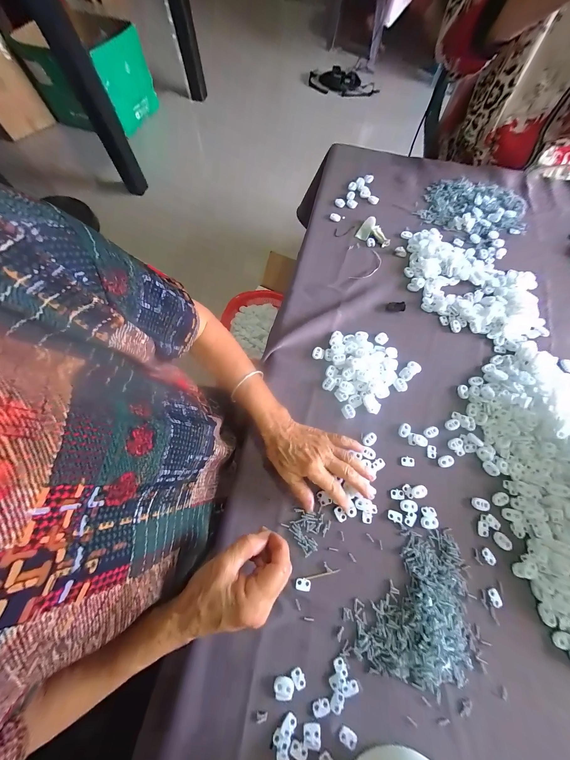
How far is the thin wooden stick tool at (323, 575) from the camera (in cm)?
31.8
